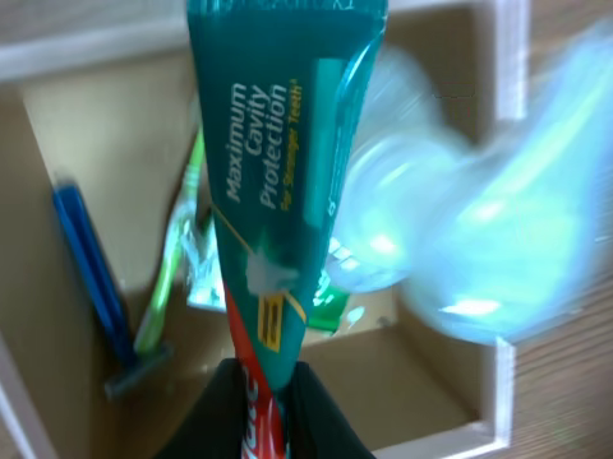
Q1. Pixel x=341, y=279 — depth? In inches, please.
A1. Somewhere near 6.0 in.

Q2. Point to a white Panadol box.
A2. I can't see the white Panadol box here.

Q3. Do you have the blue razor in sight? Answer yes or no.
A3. Yes

